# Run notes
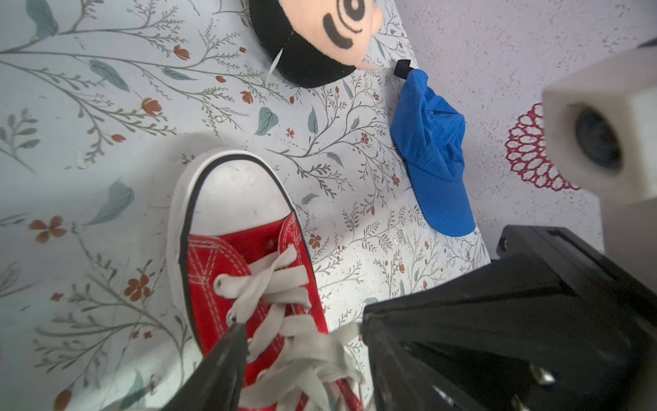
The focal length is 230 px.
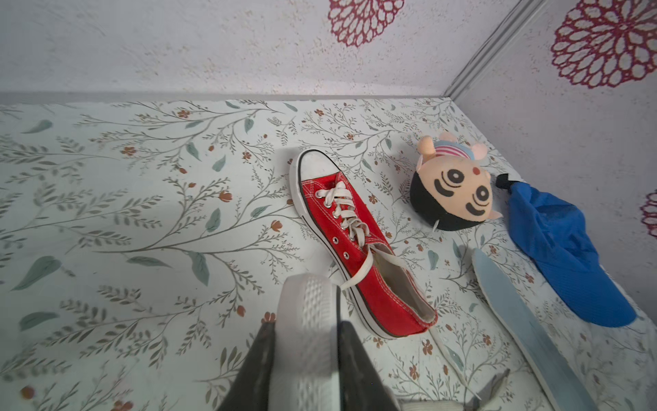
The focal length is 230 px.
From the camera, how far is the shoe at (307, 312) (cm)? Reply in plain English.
Maybe 8 centimeters.
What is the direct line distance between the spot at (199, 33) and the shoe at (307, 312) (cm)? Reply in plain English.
I'd say 39 centimeters.
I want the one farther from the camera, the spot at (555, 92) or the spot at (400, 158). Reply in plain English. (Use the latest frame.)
The spot at (555, 92) is farther.
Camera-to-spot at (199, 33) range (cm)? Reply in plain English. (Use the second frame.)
The spot at (199, 33) sits about 32 centimeters away.
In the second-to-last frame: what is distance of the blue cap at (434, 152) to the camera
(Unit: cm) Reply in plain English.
34 centimeters from the camera.
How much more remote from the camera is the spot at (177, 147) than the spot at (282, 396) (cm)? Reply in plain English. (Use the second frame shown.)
It's 23 centimeters farther away.
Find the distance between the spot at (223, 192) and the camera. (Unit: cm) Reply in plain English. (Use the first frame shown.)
Approximately 13 centimeters.
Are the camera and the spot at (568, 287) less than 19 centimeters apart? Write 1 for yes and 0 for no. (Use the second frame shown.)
0
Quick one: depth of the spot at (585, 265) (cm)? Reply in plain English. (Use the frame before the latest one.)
I'd estimate 9 centimeters.
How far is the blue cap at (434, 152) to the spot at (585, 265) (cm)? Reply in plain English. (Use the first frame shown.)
About 28 centimeters.
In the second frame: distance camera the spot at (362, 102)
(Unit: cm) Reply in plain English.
52 centimeters, roughly.
